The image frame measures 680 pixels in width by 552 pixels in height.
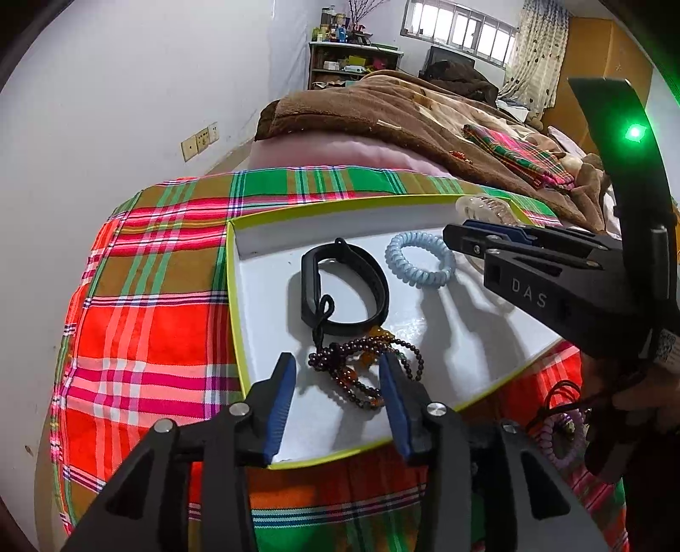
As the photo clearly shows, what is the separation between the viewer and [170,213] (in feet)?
0.673

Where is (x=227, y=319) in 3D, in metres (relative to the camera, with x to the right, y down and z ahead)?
(-0.068, 0.017, 0.154)

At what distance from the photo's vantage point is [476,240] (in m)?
0.143

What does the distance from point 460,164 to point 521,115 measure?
2.229m

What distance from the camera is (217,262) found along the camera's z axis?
179mm

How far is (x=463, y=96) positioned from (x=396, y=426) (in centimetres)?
233.6

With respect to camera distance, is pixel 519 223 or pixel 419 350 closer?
pixel 419 350

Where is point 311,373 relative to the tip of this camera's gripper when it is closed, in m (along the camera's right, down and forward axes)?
(-0.013, 0.010, 0.008)

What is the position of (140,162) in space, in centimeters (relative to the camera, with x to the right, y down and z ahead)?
(-65.9, -43.7, 61.5)

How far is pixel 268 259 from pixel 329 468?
142mm

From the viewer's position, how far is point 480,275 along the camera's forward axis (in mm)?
194

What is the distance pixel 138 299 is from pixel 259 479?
0.146 meters

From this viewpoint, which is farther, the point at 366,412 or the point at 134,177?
the point at 134,177

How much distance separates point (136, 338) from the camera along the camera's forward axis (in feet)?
0.437

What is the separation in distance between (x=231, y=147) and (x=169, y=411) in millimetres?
1368

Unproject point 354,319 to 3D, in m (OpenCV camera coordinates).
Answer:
(0.011, 0.017, 0.161)

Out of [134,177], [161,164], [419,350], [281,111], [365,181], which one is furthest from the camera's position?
[161,164]

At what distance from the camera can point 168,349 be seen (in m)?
0.135

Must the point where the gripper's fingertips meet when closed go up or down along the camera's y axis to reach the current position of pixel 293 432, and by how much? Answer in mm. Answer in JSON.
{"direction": "down", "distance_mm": 37}

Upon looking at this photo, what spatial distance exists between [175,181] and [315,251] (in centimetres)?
21.3

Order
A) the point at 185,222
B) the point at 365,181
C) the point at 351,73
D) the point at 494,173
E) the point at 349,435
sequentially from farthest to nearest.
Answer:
the point at 351,73 → the point at 494,173 → the point at 365,181 → the point at 185,222 → the point at 349,435

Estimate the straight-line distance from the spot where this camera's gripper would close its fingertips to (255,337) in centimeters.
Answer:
5.1

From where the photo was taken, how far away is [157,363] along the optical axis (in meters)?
0.128

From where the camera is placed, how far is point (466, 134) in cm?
57.0

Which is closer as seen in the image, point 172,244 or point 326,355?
point 326,355

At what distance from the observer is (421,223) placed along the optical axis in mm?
217

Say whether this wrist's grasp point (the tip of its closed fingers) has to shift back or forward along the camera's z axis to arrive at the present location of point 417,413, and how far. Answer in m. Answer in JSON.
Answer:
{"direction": "back", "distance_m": 0.055}
